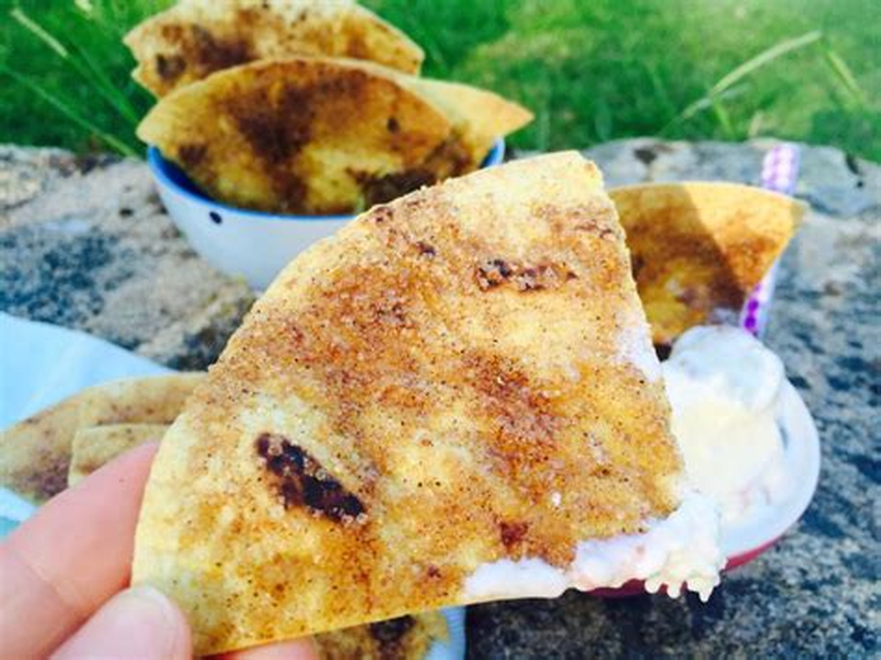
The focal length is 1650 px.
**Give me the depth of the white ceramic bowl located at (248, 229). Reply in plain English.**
As far as I can tell, the white ceramic bowl located at (248, 229) is 55.8 centimetres from the camera.

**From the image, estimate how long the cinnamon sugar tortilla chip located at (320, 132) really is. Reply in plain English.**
The real-world length of the cinnamon sugar tortilla chip located at (320, 132) comes to approximately 13.1 centimetres.

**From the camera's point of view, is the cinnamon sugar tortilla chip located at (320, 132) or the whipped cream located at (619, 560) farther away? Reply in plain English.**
Comparing the whipped cream located at (619, 560) with the cinnamon sugar tortilla chip located at (320, 132), the object at greater depth is the cinnamon sugar tortilla chip.

